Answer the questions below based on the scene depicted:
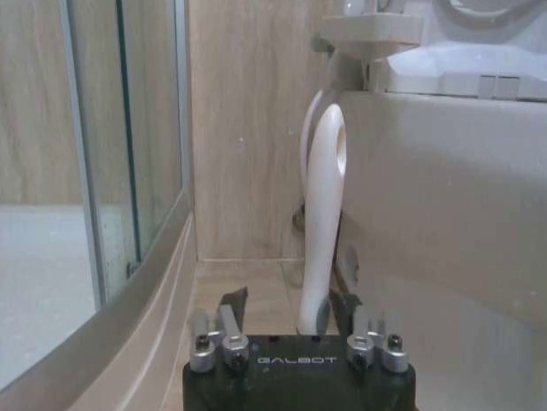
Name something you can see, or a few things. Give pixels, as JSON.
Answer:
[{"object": "toilet brush", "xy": [320, 226]}]

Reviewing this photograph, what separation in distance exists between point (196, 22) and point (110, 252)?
1.745ft

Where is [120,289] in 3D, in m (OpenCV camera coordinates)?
(-0.216, 0.089, 0.406)

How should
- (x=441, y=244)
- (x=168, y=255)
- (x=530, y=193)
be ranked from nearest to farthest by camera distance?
(x=530, y=193) < (x=441, y=244) < (x=168, y=255)

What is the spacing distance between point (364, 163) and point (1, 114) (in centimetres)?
91.4

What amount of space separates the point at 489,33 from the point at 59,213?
108.6cm

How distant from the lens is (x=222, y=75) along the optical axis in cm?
76.7

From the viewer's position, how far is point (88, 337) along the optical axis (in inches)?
12.77

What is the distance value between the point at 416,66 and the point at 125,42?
0.477m

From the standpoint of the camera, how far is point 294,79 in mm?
809

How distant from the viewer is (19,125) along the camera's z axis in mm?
771

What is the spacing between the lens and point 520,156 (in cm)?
29.2

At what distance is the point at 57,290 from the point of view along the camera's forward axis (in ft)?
2.093

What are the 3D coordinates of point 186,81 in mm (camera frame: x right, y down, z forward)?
(-225, -240, 745)

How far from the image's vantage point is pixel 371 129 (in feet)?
1.660

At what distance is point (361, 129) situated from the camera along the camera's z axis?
536 millimetres

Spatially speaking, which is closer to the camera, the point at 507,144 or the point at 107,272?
the point at 507,144

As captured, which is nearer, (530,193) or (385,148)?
(530,193)
